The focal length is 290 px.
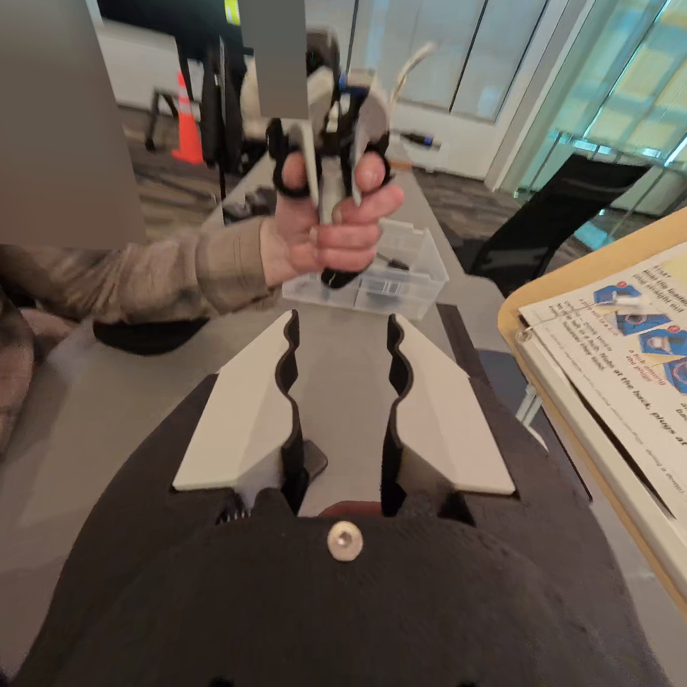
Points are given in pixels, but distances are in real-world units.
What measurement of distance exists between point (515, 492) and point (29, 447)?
425 millimetres

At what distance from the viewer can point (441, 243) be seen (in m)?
0.92

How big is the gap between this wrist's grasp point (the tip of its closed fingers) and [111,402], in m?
0.34

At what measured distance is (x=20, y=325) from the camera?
1.113 ft

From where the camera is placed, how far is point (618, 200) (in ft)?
14.70

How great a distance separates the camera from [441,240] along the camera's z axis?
3.082ft

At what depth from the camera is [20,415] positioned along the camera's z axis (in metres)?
0.31

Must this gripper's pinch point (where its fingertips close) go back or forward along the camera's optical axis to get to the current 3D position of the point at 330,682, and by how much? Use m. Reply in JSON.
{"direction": "back", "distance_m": 0.116}

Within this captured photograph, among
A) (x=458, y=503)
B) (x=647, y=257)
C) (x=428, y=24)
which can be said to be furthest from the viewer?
(x=428, y=24)

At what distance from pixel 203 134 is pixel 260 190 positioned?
116.3 centimetres

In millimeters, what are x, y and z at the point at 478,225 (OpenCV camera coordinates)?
(1522, -1325, 3248)

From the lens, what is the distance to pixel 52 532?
0.811ft

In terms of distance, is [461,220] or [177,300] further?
[461,220]

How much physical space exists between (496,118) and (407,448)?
226.64 inches

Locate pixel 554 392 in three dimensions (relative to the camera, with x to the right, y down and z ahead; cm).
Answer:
(16.5, 3.8, 22.6)

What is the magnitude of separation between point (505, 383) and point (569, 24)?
5351mm

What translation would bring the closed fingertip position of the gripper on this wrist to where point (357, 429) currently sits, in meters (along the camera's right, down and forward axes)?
(0.018, 0.125, 0.214)

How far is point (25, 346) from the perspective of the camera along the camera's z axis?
0.34 m

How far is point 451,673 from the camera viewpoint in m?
0.04

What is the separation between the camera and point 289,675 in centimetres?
3.7

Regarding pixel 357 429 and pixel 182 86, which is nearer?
pixel 357 429

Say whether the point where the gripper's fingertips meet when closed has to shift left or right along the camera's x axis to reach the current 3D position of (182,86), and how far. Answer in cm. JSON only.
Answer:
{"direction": "left", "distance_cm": 153.9}

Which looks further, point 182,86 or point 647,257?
point 182,86

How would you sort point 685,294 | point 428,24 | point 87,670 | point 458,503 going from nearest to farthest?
point 87,670 < point 458,503 < point 685,294 < point 428,24

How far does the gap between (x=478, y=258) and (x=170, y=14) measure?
346.5cm

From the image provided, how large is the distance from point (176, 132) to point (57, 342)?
435.0cm

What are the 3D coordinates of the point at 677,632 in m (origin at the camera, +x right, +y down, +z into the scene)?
(0.320, 0.276, 0.275)
